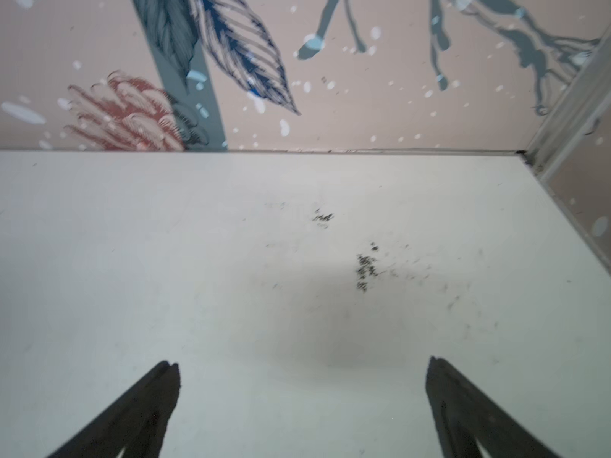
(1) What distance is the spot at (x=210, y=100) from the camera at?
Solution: The camera is 43.6 centimeters from the spot at (x=210, y=100).
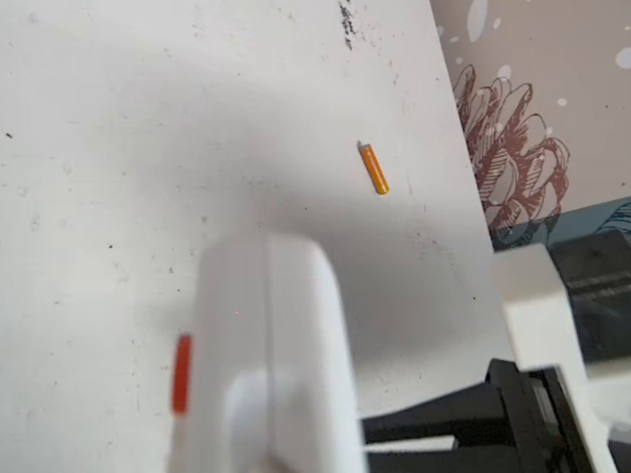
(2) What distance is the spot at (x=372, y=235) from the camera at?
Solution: The camera is 51.9 centimeters from the spot at (x=372, y=235).
